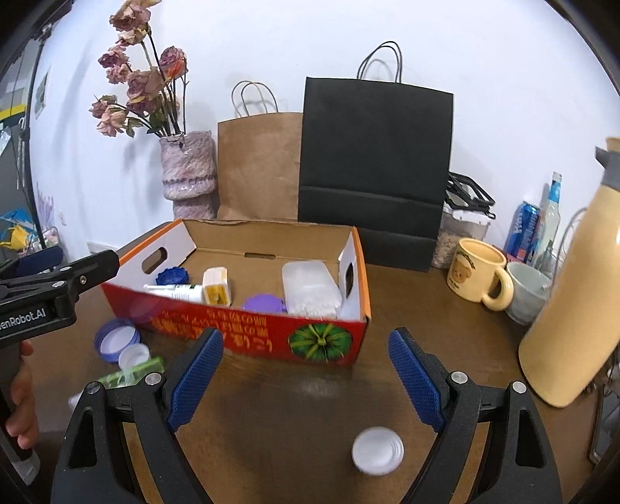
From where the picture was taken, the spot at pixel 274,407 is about 0.183 m away.
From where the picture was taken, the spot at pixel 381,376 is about 0.214 m away.
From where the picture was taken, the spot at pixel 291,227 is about 0.393 m away.
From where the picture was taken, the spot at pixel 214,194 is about 0.523 m away.
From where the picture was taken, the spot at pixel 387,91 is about 0.288 m away.
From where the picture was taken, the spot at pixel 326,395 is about 0.197 m away.
